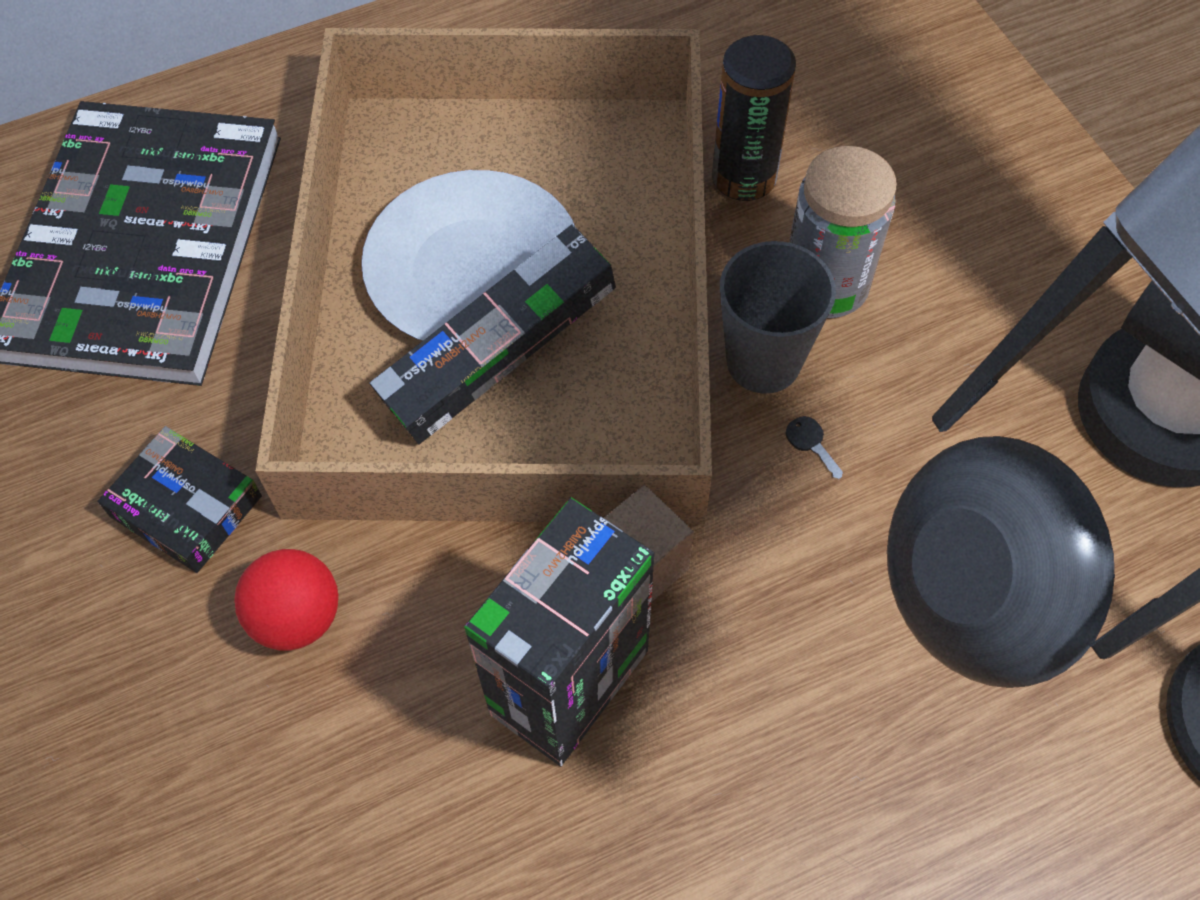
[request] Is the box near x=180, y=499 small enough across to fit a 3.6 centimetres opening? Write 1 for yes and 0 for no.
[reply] 0
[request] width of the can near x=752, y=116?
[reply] 5.1 centimetres
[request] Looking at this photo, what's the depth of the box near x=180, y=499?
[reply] 89.9 centimetres
